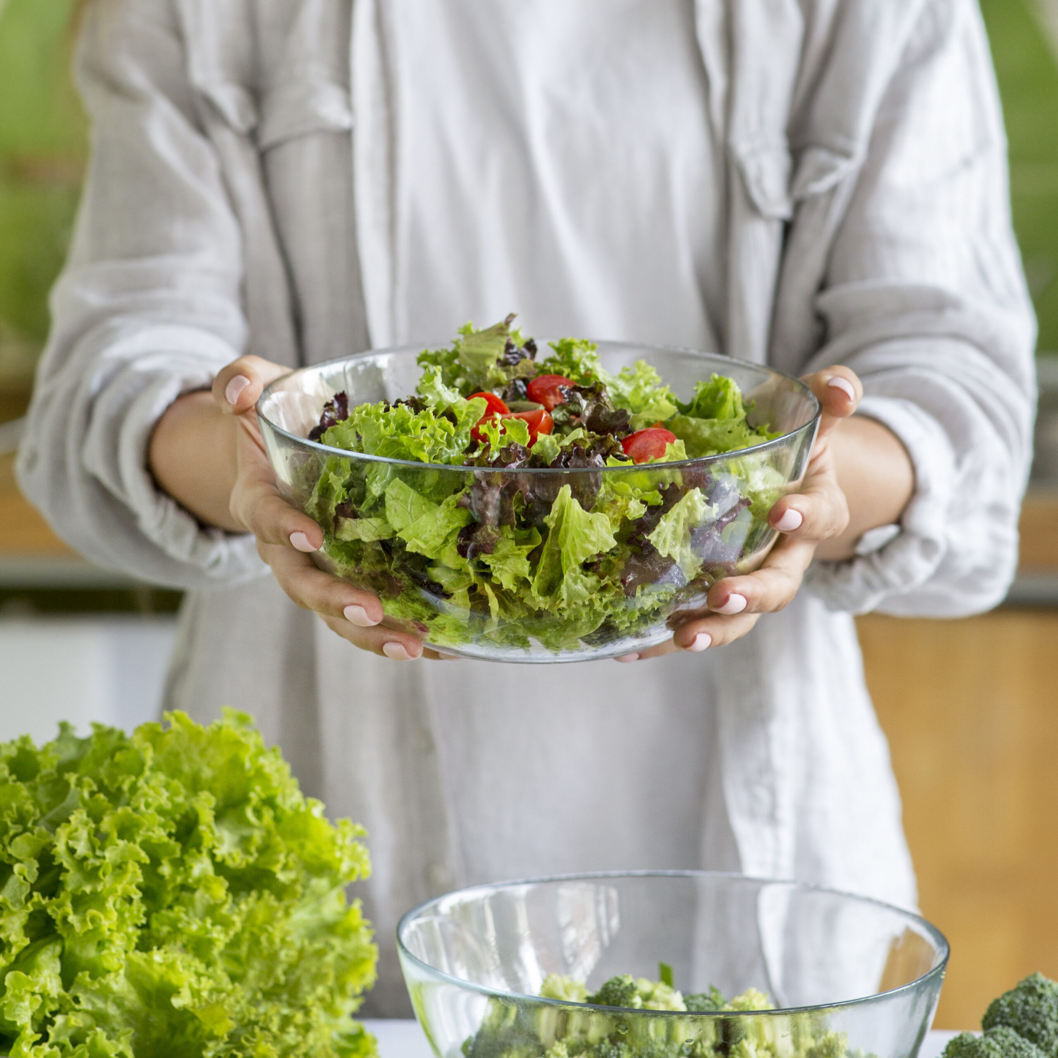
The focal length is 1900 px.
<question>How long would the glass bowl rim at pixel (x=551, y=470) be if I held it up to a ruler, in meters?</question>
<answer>0.250 m</answer>
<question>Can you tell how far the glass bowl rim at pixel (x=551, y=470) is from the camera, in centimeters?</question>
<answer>80.9 cm</answer>
